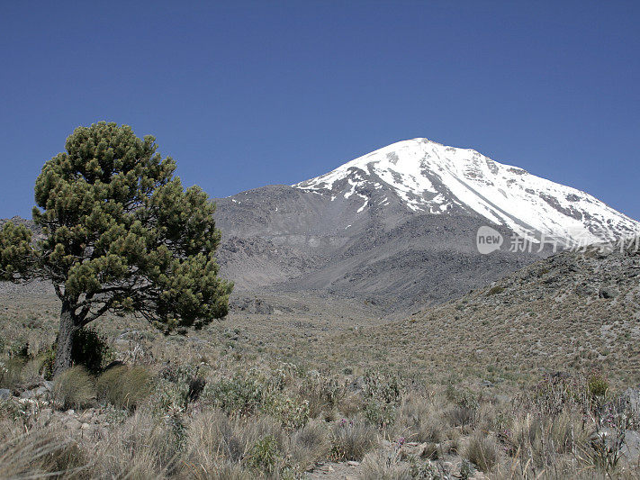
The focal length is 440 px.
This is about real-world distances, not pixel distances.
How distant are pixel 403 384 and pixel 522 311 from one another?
2401 cm

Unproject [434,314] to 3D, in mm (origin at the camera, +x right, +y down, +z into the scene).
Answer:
(9687, 6343, 37715)

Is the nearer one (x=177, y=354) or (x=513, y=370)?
(x=177, y=354)

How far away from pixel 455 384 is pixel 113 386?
40.3ft

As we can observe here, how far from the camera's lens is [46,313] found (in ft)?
81.4

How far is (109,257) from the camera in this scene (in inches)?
340

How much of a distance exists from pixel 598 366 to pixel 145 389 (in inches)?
779

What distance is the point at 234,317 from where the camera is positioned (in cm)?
4545

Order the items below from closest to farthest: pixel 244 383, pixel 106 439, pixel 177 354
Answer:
pixel 106 439, pixel 244 383, pixel 177 354

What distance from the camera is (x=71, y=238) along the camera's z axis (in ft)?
30.7

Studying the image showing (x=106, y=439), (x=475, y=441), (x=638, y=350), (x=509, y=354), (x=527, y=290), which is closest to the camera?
(x=106, y=439)

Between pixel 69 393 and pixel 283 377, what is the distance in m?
3.82

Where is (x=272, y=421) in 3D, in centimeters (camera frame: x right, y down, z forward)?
(-63, 240, 589)

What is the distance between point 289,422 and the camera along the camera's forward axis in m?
6.19

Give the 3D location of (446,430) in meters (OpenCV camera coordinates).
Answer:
(1.97, 2.97, 6.96)

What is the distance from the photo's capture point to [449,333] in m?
32.0

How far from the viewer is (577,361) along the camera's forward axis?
21899 mm

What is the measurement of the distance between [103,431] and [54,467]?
151 cm

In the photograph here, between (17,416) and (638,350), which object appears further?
(638,350)

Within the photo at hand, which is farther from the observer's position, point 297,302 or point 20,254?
point 297,302

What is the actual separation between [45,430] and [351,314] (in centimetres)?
6333

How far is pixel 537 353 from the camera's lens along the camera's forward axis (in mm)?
24141

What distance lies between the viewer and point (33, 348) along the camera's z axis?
11221 millimetres
